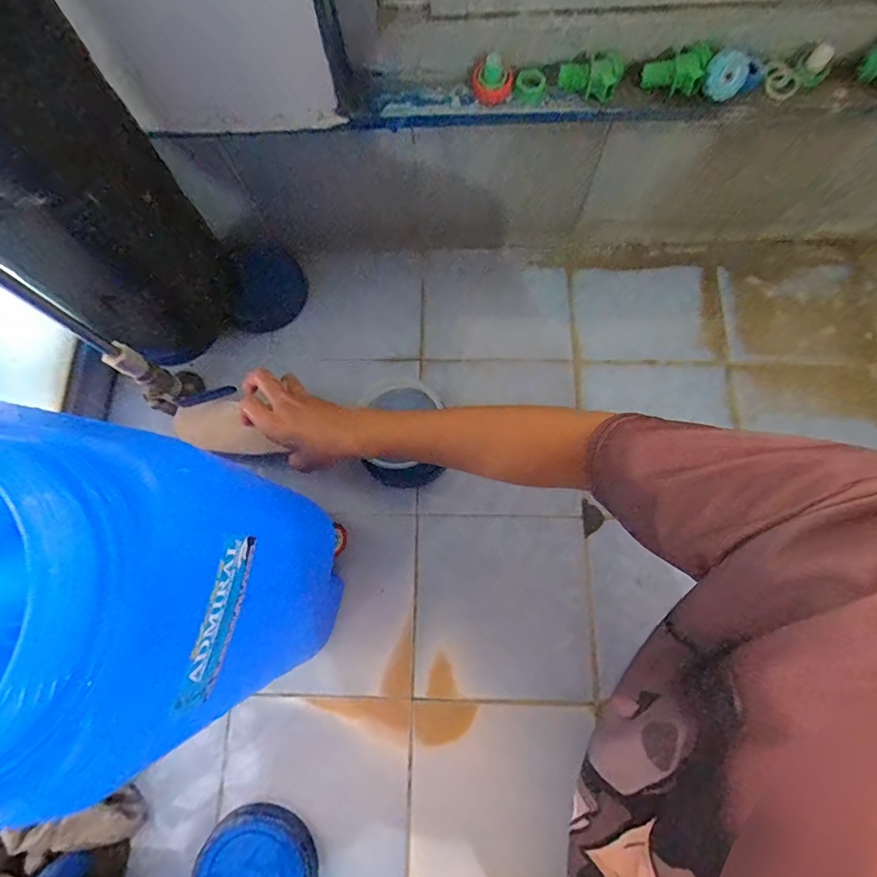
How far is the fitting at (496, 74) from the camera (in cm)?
45.8
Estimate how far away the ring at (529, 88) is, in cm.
47.1
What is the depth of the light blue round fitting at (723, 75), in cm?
44.8
